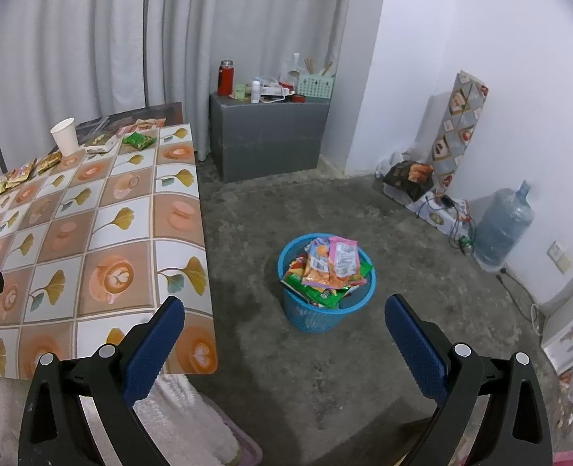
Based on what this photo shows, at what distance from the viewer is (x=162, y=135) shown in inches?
18.01

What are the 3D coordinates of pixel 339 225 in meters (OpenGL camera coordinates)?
(0.228, 0.032, -1.036)

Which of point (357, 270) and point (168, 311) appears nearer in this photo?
point (168, 311)

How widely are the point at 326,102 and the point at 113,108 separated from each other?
1.08 meters

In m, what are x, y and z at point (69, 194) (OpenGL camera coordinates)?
(-0.372, 0.067, -0.301)

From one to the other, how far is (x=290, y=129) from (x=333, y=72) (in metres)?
0.41

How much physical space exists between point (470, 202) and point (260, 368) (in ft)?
4.75

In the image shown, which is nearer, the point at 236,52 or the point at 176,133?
the point at 176,133

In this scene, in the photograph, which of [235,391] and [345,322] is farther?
[345,322]

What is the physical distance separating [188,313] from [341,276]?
365 millimetres

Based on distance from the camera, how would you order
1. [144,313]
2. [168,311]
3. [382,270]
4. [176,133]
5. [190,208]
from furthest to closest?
[382,270] > [176,133] > [190,208] > [144,313] > [168,311]

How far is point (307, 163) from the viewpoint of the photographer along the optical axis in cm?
134.0

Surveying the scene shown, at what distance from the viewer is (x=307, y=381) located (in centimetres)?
55.5

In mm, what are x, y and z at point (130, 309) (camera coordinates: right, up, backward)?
(-146, -72, -191)

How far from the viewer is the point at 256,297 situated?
72.4cm

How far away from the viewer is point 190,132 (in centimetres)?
47.5

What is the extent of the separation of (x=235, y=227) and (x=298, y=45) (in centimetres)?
115.1

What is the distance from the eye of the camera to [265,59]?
115.1 centimetres

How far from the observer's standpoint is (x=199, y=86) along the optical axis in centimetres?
102.9

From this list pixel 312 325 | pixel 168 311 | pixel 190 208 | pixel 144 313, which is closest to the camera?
pixel 168 311

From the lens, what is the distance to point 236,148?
1.07 meters

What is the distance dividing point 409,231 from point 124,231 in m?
1.15

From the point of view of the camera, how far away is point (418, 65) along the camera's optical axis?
106.3 centimetres
